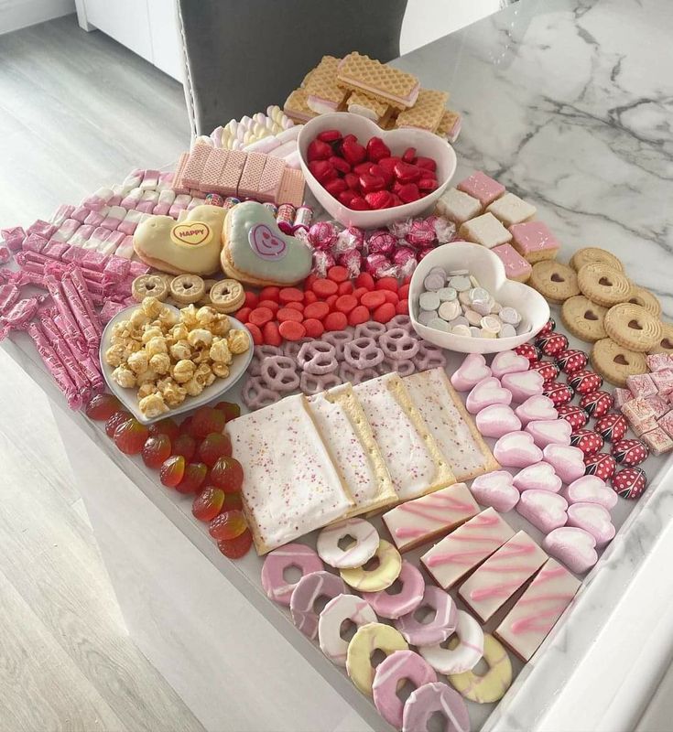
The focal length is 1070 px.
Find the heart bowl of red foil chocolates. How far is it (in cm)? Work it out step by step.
Position in the image: (373, 168)
Endpoints: (299, 156), (450, 181)
Size in the image = √((450 - 299)² + (181 - 156)²) = 153 px
Physical size ≈ 16.5 cm
Depth = focal length × physical size / size in the image = 1070 × 16.5 / 153 = 115.4 cm
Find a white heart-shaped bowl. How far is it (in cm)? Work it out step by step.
Position in the image: (396, 148)
Endpoints: (300, 154), (452, 176)
Size in the image = √((452 - 300)² + (176 - 154)²) = 154 px
Physical size ≈ 16.8 cm
Depth = focal length × physical size / size in the image = 1070 × 16.8 / 154 = 116.7 cm
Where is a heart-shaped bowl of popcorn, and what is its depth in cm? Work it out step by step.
Position in the image: (171, 358)
Endpoints: (102, 367), (252, 347)
Size in the image = √((252 - 102)² + (367 - 347)²) = 151 px
Physical size ≈ 14.1 cm
Depth = focal length × physical size / size in the image = 1070 × 14.1 / 151 = 99.9 cm
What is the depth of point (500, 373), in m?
1.042
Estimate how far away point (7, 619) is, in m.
1.467
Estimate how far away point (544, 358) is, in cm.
107.6
